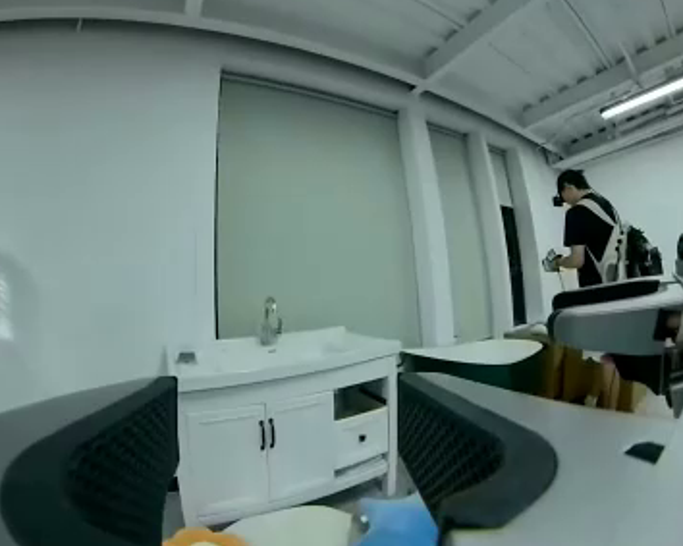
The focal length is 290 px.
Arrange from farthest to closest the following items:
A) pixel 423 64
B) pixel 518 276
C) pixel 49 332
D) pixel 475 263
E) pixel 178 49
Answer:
pixel 518 276 > pixel 475 263 > pixel 423 64 > pixel 178 49 > pixel 49 332

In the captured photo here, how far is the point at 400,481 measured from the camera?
4.573ft

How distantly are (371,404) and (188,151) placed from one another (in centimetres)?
160.8

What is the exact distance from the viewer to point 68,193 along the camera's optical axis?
1.010 meters

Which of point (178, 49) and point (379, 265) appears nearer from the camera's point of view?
point (178, 49)

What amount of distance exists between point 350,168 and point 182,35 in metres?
1.468

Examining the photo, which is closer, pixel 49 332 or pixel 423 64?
pixel 49 332

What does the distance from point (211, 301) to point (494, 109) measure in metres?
3.280

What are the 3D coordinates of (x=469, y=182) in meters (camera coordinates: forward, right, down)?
(2.848, 1.353, -0.913)

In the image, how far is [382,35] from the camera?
5.643 feet

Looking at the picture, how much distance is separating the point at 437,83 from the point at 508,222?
1944mm

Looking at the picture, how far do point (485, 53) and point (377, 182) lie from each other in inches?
58.69

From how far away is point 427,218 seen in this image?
7.295ft

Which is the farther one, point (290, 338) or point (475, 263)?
point (475, 263)

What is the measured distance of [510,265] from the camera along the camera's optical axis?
327.3 centimetres

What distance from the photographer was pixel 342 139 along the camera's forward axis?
6.612 feet

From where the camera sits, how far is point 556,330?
6.82 inches

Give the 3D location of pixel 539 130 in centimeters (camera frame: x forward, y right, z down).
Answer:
(328.0, 270.2, -181.3)

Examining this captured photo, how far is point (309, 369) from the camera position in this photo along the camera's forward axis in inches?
43.16

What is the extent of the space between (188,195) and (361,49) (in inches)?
64.08

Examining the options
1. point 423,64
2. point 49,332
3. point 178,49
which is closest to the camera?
point 49,332

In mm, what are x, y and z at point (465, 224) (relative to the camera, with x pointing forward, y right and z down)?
(2735, 1218, -448)

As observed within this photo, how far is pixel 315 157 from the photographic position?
1.881 metres
